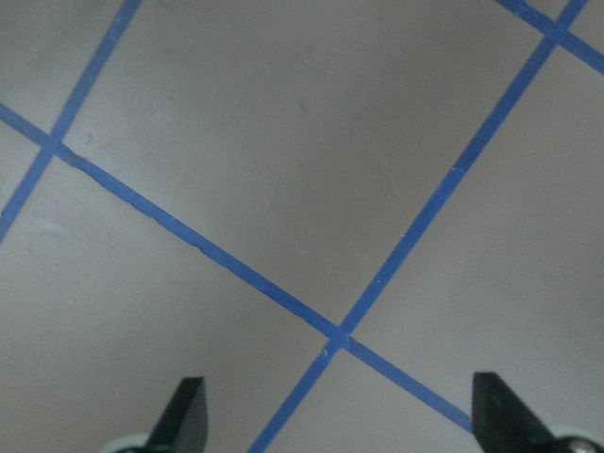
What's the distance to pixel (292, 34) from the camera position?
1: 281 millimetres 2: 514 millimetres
1

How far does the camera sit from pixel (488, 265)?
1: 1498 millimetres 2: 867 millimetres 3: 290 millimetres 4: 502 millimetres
3

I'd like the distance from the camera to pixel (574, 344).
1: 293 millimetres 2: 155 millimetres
1

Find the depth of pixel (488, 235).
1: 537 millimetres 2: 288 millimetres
2

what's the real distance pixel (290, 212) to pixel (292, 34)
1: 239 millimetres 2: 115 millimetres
2

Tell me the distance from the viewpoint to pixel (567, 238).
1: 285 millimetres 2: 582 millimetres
1

